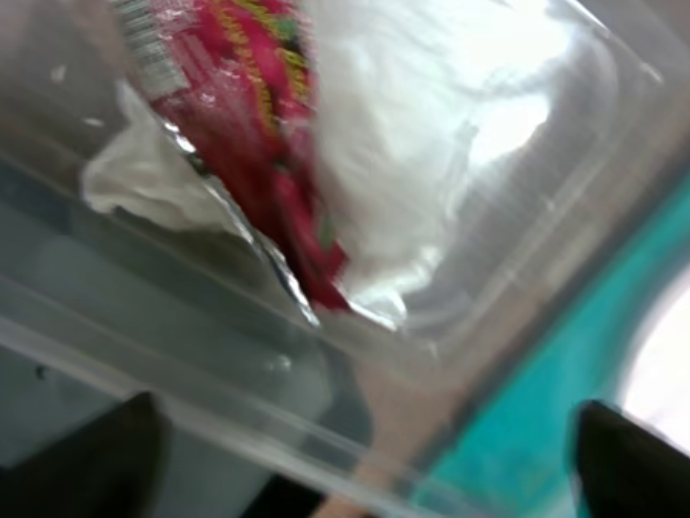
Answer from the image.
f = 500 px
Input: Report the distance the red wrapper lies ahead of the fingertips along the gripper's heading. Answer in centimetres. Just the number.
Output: 8.9
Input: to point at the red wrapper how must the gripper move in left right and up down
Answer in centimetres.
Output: 4.7 left, 6.5 up
